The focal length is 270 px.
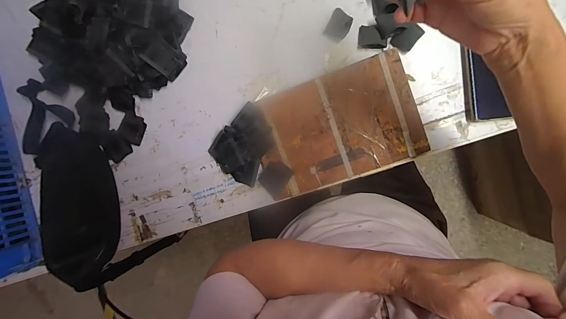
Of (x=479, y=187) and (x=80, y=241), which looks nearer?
(x=80, y=241)

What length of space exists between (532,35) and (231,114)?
40.7cm

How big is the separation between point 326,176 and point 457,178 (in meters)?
0.985

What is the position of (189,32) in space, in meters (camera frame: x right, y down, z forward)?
(-0.170, -0.232, 0.495)

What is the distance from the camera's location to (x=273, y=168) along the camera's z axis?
19.18 inches

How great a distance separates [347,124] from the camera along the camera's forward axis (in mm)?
462

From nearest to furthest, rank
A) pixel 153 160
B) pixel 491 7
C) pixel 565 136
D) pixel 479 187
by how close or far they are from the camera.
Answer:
1. pixel 491 7
2. pixel 565 136
3. pixel 153 160
4. pixel 479 187

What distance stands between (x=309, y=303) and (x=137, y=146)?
0.427 metres

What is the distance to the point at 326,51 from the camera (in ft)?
1.535

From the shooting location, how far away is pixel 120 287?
1381 mm

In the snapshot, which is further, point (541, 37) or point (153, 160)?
point (153, 160)

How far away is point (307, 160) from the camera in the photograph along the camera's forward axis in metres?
0.473

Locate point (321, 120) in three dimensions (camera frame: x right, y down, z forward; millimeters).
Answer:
(66, -66, 465)

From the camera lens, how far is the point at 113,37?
0.455 m

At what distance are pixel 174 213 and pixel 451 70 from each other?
55.7 centimetres

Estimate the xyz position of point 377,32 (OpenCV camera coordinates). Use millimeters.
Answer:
(157, -211, 450)

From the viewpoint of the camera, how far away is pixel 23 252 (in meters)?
0.542

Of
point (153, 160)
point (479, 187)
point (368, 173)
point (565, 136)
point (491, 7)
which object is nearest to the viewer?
point (491, 7)

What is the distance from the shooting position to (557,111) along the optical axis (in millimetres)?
247

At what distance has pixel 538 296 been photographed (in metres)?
0.220

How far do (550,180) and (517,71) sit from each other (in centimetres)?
13.0

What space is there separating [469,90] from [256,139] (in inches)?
14.12

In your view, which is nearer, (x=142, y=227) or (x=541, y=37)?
(x=541, y=37)
